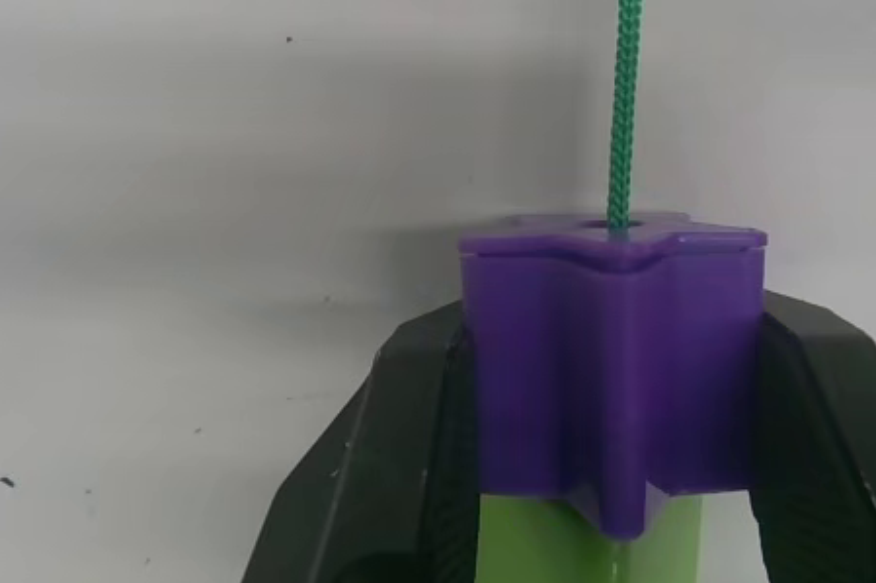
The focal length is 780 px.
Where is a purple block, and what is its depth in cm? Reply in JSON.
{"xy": [611, 338], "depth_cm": 7.6}
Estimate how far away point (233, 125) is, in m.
0.11
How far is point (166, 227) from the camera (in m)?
0.11
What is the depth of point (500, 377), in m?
0.08
